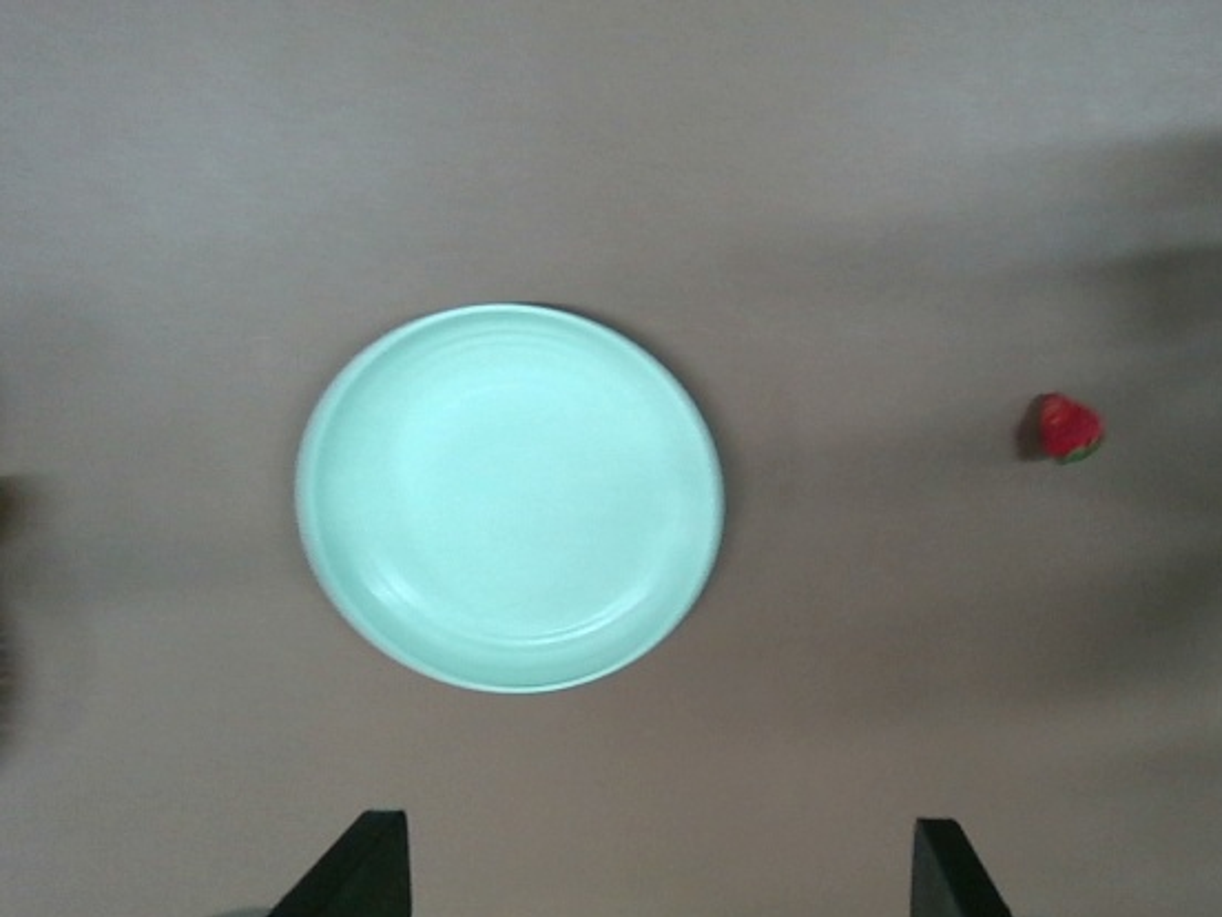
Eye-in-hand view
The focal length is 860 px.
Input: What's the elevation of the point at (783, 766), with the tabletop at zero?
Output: Roughly 0.0 centimetres
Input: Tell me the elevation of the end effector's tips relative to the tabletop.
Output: Roughly 29.8 centimetres
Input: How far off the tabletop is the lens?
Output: Roughly 42.9 centimetres
